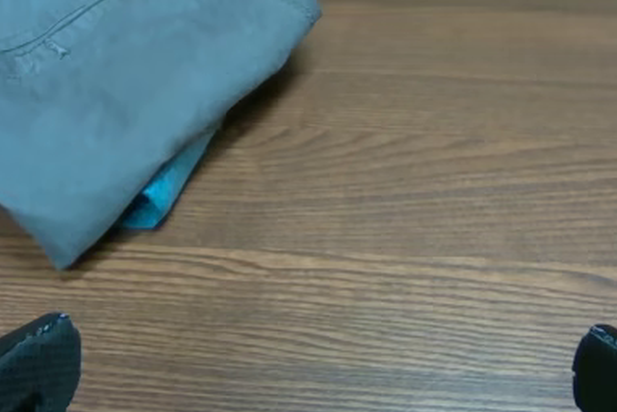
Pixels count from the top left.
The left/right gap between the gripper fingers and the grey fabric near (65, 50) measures 17.3 centimeters left.
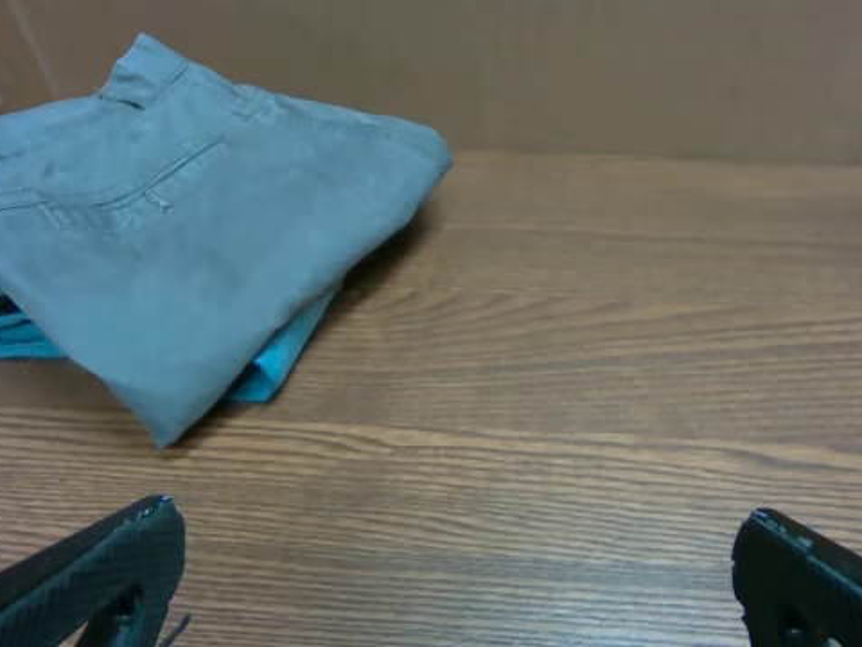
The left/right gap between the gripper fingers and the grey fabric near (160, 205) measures 17.7 centimeters left.
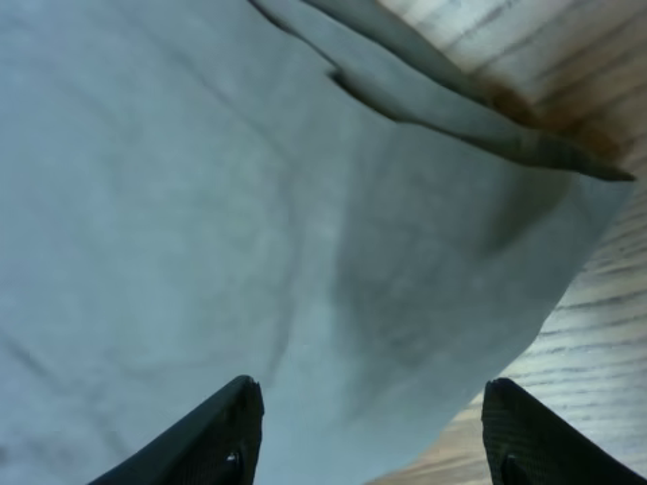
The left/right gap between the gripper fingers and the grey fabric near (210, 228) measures 6.4 centimeters left.
